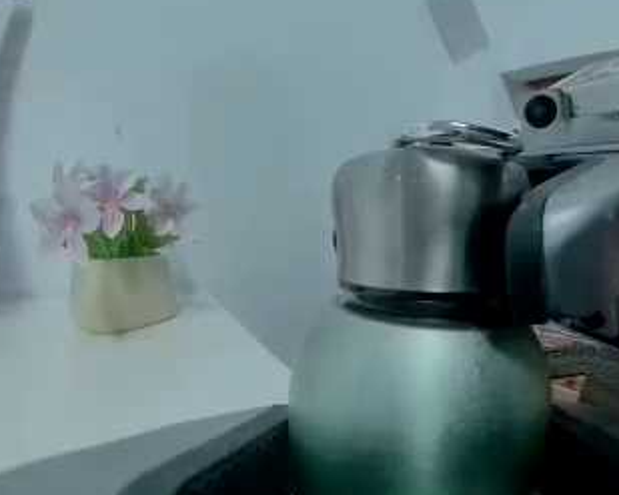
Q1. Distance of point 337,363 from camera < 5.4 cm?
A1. No.

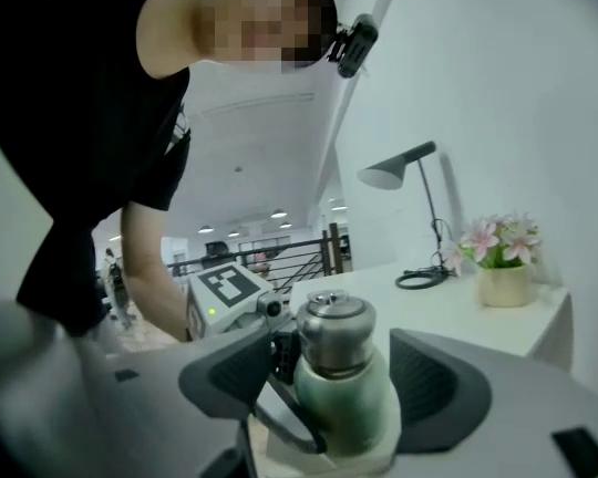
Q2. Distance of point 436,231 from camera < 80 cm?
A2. Yes.

